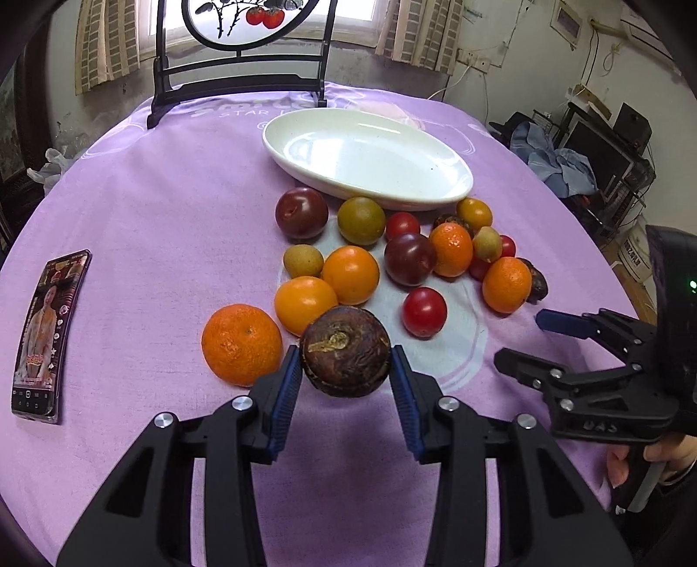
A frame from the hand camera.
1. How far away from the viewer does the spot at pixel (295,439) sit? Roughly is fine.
12 centimetres.
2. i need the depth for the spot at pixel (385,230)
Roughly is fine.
22 centimetres.
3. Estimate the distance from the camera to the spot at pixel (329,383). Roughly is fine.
11 centimetres.
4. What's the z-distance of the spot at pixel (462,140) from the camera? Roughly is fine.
43 centimetres.
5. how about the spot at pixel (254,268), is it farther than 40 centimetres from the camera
No.
